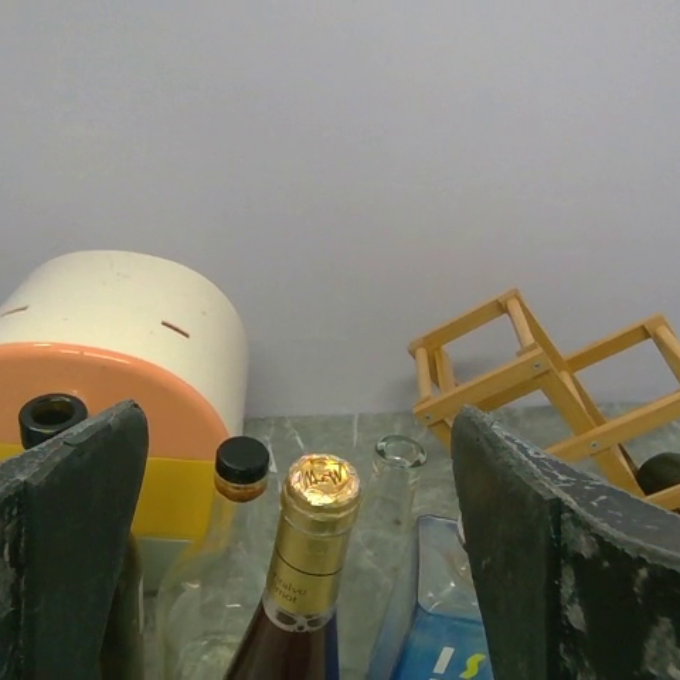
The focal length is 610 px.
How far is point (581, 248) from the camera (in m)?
0.74
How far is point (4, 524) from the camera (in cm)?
8.1
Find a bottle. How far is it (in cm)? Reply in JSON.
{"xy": [288, 643], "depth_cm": 25.0}
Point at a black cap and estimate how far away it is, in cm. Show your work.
Position in the image: (242, 454)
Edges: (216, 459), (268, 459)
Size in pixels = 268 - 216 = 52 px
Real size ≈ 2.8 cm
Distance = focal length × real size / size in pixels = 610 × 2.8 / 52 = 32.8 cm
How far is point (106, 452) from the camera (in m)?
0.12
